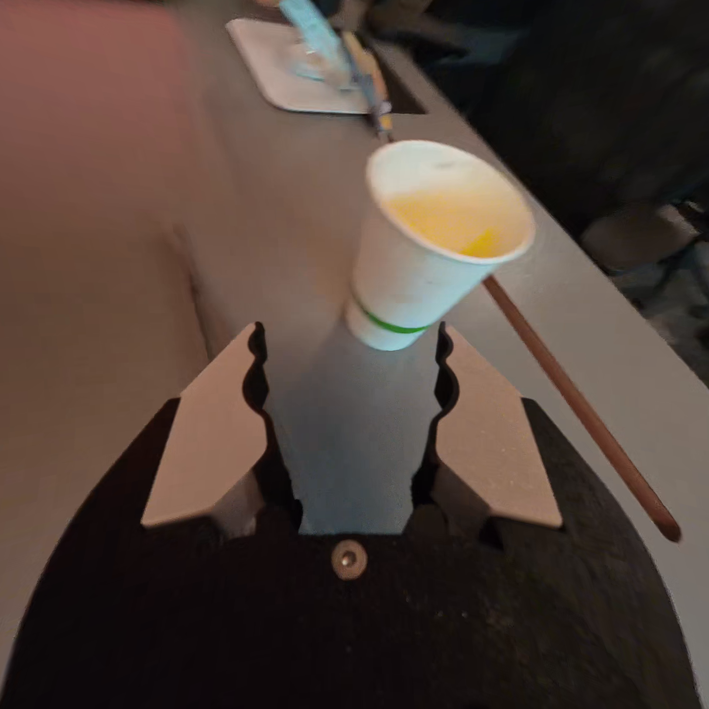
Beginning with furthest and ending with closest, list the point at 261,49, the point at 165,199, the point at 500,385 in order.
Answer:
1. the point at 261,49
2. the point at 165,199
3. the point at 500,385

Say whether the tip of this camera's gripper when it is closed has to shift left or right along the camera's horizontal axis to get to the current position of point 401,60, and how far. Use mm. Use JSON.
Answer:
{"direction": "right", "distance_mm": 82}

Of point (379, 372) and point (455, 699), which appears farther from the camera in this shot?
point (379, 372)

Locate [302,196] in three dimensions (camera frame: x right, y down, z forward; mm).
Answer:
(-51, -154, 289)

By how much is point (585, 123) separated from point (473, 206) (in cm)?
65.1

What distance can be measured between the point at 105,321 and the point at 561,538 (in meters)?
0.245

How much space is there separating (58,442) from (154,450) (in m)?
0.135

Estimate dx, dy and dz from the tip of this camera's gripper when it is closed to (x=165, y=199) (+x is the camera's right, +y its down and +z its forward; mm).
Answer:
(-156, -114, 95)

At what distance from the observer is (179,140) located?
0.285m

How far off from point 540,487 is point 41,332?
25.7cm

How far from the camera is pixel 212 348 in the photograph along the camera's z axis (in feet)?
0.649

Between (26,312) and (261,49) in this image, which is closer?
(26,312)

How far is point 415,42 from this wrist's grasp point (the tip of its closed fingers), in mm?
695

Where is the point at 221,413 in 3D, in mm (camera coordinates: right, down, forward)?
(-37, 17, 83)

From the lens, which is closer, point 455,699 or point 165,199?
point 455,699

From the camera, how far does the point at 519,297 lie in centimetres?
29.6

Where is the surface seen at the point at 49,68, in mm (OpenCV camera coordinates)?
(-296, -278, 288)

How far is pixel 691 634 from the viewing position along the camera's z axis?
183mm

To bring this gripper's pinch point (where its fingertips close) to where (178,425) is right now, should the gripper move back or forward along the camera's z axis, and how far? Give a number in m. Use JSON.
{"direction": "back", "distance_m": 0.073}

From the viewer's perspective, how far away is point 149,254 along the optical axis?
219mm

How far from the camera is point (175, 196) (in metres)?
0.251

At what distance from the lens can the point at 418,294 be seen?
0.515 ft

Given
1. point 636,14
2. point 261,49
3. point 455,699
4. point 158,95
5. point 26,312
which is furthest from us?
point 636,14

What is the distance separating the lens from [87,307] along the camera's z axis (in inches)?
7.51

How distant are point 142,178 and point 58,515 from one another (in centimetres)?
25.4

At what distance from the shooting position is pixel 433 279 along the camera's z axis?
0.471ft

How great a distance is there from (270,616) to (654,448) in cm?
33.2
